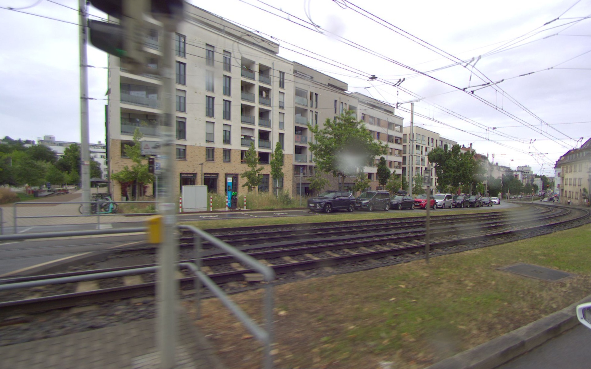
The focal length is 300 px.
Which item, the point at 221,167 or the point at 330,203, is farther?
the point at 221,167

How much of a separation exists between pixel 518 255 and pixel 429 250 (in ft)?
6.30

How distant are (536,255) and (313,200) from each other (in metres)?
16.1

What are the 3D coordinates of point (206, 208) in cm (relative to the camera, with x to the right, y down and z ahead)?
(-593, 132, 1966)

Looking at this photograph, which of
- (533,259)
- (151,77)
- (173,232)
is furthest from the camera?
(173,232)

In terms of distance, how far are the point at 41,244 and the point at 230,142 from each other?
31.2 meters

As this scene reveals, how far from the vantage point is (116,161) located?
28.6 metres

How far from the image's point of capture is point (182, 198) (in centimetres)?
1860

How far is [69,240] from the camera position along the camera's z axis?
8.35m

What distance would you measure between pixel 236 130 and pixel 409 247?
33604mm

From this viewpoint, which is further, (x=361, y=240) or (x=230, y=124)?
(x=230, y=124)

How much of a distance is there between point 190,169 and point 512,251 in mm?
32273

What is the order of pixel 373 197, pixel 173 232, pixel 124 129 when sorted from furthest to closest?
pixel 124 129 → pixel 373 197 → pixel 173 232

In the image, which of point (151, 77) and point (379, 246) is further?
point (379, 246)

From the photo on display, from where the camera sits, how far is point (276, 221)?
12.5 meters

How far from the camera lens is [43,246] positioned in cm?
752

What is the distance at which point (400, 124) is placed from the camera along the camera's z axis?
75385 mm

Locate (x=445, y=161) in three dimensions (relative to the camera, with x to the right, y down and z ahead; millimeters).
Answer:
(20894, -3441, 42825)

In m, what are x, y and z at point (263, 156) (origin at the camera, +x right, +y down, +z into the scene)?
(-5.53, -4.70, 48.55)

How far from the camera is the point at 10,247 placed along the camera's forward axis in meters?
7.36

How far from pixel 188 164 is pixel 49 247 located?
2745cm

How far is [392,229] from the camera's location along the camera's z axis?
37.7ft

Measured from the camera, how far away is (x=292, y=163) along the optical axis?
46523 mm
